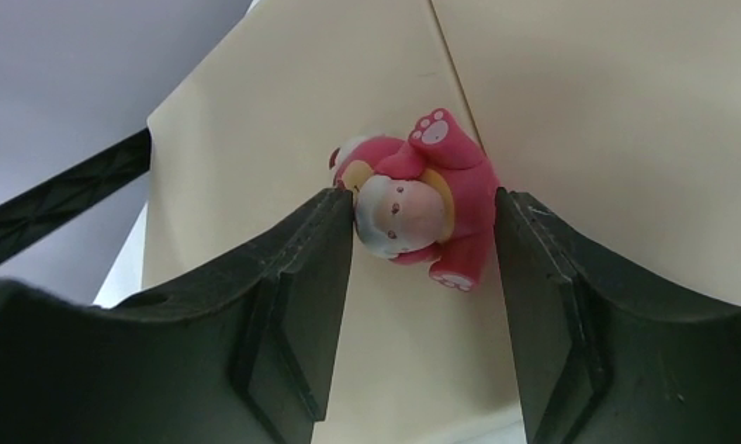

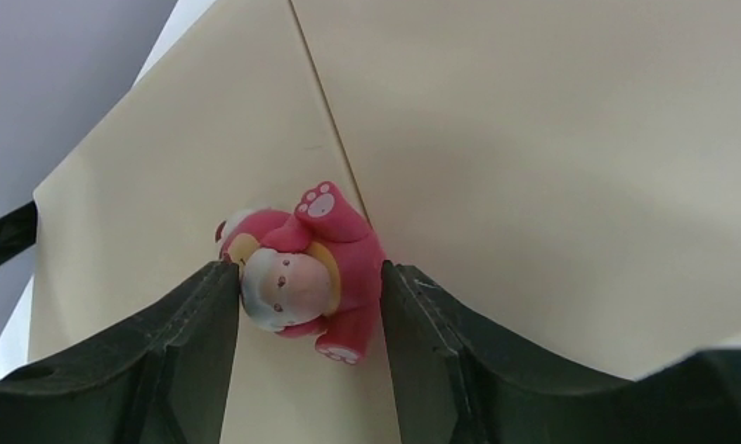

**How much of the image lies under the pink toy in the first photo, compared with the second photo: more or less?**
more

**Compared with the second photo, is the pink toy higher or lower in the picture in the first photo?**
higher

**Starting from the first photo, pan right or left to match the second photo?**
right

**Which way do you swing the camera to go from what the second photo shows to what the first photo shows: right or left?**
left

